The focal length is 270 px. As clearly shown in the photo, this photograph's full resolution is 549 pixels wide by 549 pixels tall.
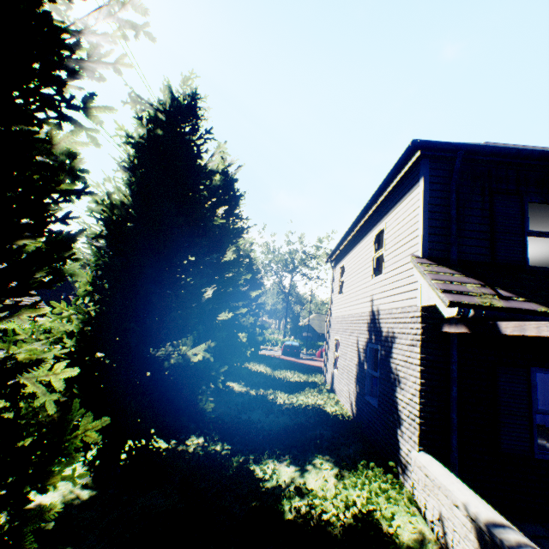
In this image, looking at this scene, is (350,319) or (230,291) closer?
(350,319)

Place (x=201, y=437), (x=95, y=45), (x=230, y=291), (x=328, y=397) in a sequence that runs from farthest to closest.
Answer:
1. (x=230, y=291)
2. (x=328, y=397)
3. (x=201, y=437)
4. (x=95, y=45)

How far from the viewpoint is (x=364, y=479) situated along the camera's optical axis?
533 centimetres

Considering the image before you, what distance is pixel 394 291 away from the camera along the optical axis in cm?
687

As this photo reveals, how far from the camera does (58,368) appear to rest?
3.72 metres

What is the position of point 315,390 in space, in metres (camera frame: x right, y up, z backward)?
(1.71, -4.87, -11.49)

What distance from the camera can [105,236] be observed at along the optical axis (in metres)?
6.39

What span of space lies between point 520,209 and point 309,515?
23.9ft

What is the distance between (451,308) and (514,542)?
267 centimetres

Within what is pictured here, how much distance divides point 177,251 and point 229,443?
5.71 meters

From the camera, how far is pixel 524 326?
3.44 meters

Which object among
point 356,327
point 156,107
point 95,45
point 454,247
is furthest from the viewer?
point 356,327

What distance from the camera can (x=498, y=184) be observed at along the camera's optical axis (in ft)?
19.4

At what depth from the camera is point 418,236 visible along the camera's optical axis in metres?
5.91

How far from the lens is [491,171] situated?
5.98m

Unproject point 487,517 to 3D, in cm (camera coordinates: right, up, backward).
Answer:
(259, -296, -334)

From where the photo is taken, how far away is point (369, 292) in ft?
28.9

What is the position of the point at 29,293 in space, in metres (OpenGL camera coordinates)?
(-2.70, -0.21, -3.03)

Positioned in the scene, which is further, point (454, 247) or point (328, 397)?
point (328, 397)

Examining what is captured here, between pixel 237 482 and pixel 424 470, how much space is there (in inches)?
153

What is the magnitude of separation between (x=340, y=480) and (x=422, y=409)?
2.21 m

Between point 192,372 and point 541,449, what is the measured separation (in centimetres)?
776
